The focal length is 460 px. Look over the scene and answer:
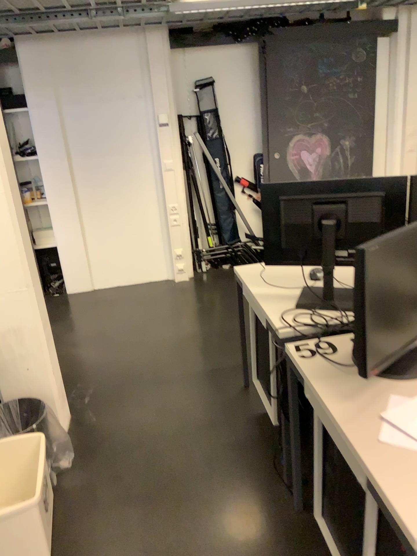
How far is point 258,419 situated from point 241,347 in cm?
43

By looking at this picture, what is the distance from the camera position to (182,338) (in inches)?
130

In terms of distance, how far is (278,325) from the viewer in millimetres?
1748

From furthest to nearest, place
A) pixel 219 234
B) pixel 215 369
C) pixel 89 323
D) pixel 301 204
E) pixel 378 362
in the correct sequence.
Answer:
pixel 219 234 → pixel 89 323 → pixel 215 369 → pixel 301 204 → pixel 378 362

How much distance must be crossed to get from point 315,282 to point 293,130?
8.42ft

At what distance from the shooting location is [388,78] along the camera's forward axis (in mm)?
4215

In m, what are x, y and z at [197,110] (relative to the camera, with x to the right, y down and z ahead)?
(-0.09, -1.51, 4.32)

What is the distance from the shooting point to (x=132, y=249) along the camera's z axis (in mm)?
4352

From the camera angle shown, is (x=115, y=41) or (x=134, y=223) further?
(x=134, y=223)

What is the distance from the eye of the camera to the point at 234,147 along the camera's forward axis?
14.8 feet

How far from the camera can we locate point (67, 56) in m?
3.74

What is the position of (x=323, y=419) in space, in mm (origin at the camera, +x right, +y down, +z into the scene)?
(323, 410, 1283)

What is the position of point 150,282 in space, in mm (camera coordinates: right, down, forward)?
(-557, 101, 4449)

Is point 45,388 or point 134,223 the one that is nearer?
point 45,388

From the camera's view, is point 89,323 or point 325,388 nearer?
point 325,388

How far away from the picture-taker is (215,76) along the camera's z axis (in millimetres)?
4273

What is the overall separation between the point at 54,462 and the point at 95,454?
0.24 metres

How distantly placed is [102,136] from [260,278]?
241 cm

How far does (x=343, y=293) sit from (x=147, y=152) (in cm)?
257

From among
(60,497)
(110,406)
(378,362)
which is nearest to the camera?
(378,362)

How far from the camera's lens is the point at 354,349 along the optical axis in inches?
54.7

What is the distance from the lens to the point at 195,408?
8.22ft

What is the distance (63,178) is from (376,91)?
116 inches
